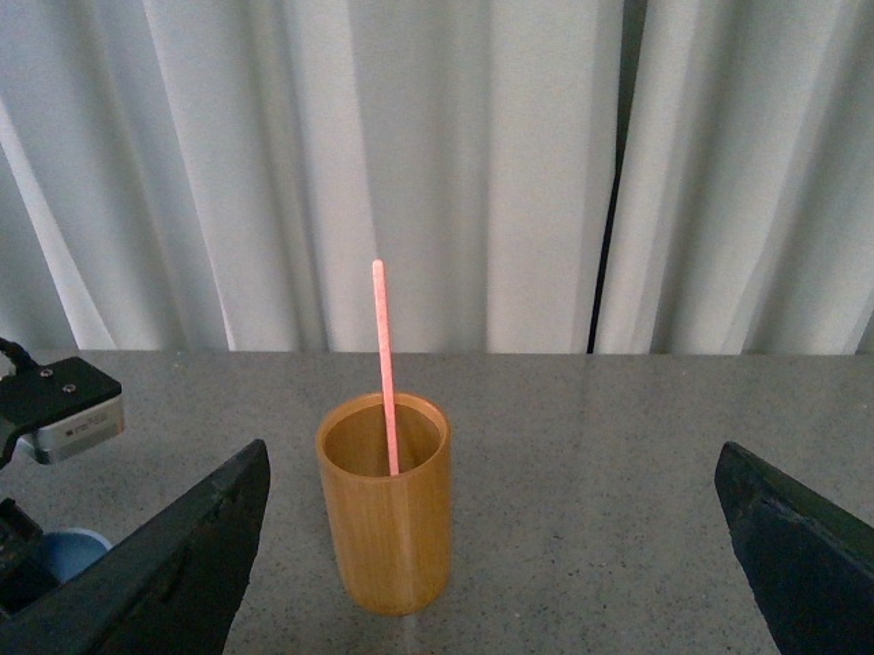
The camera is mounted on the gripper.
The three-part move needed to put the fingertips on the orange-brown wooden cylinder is 38 millimetres to the left, 182 millimetres down and 139 millimetres forward.
